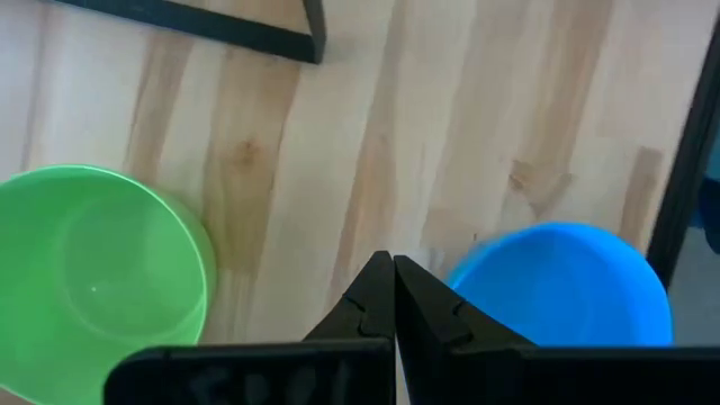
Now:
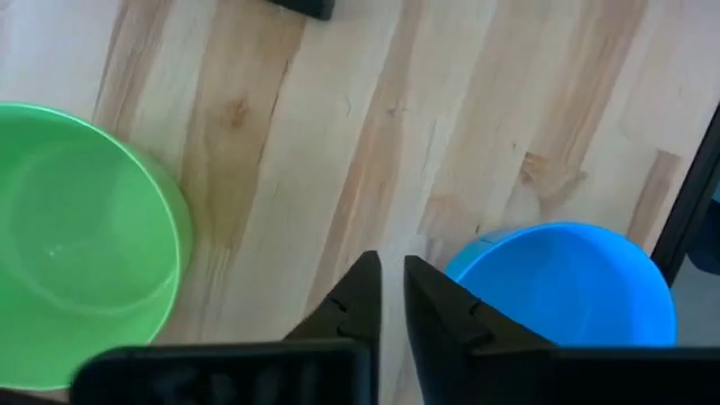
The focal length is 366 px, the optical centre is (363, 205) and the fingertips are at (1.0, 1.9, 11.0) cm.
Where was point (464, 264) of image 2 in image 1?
[462, 269]
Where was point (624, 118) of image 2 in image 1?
[603, 120]
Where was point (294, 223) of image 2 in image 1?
[305, 246]
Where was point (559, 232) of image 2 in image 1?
[551, 232]
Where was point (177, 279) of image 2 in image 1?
[205, 304]
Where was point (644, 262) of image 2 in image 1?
[635, 258]
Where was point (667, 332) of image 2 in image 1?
[664, 329]
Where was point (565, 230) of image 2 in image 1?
[556, 230]
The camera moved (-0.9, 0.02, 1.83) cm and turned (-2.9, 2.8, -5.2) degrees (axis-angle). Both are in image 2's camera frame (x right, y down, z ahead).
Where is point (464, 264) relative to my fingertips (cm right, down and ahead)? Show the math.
Same point in image 1: (462, 269)
Lens distortion: small
Without the rotation = (462, 269) rotated by (2.9, -2.8, 5.2) degrees = (437, 257)
Shift in x = 437 - 464 = -27 px
Pixels from centre = 437 - 363 = 74 px
Depth = (focal length · move right - pixels from centre · move ahead) / shift = (366 · (-0.9) - 74 · 1.83) / (-27) = (-329.4 - 135.42) / (-27) = -464.82 / (-27) = 17.2 cm
Right of the camera = (x - centre x) · depth / focal length = (464 - 363) · 17.2 / 366 = 4.7 cm
Down from the camera = (y - centre y) · depth / focal length = (264 - 205) · 17.2 / 366 = 2.8 cm
Offset = (right, down, depth) - fingertips = (4.7, 2.8, 17.2) - (1.0, 1.9, 11.0) = (3.7, 0.9, 6.2) cm
Between the fingers? no
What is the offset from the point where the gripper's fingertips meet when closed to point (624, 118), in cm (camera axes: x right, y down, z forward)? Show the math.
Same point in image 1: (603, 120)
Lens distortion: small
Without the rotation = (603, 120) rotated by (2.9, -2.8, 5.2) degrees = (588, 124)
Shift in x = 588 - 624 = -36 px
Pixels from centre = 588 - 363 = 225 px
Depth = (focal length · move right - pixels from centre · move ahead) / shift = (366 · (-0.9) - 225 · 1.83) / (-36) = (-329.4 - 411.75) / (-36) = -741.15 / (-36) = 20.6 cm
Right of the camera ≈ 15.0 cm
Down from the camera ≈ -5.0 cm
Offset = (right, down, depth) - fingertips = (15.0, -5.0, 20.6) - (1.0, 1.9, 11.0) = (14.0, -6.9, 9.6) cm
Between the fingers? no
